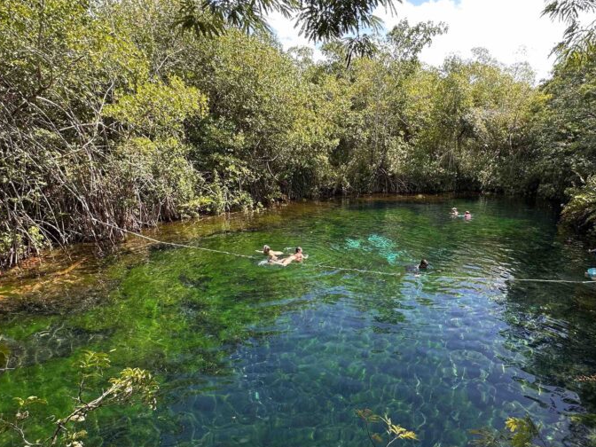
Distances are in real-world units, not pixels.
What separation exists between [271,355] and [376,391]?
6.77 feet

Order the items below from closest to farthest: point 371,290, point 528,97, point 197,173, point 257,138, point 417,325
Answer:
point 417,325 < point 371,290 < point 197,173 < point 257,138 < point 528,97

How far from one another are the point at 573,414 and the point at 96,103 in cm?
1448

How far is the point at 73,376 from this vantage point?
228 inches

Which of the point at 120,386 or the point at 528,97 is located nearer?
the point at 120,386

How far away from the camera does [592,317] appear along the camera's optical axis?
22.6 ft

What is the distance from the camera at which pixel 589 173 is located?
15089mm

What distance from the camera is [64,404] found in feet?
17.0

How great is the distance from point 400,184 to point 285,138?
1264cm

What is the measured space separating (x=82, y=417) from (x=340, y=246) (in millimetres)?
11404

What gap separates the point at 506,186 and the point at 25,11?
93.9 feet

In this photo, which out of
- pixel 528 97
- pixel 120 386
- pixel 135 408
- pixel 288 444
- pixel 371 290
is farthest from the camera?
pixel 528 97

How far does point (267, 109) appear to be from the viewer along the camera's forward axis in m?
20.6

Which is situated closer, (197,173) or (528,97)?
(197,173)

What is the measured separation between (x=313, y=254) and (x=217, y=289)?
13.8 feet

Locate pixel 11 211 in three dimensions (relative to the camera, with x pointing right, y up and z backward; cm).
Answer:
(-691, 17, -1039)

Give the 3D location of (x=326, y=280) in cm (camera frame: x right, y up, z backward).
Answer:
(89, -166, -1012)

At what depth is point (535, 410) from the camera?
170 inches

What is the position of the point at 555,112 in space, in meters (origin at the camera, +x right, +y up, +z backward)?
(15.26, 6.58, -19.91)

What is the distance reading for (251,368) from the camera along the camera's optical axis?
19.4 feet

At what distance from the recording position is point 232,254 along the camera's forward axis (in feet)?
41.2

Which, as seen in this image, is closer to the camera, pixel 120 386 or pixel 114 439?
pixel 120 386

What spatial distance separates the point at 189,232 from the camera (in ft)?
51.7
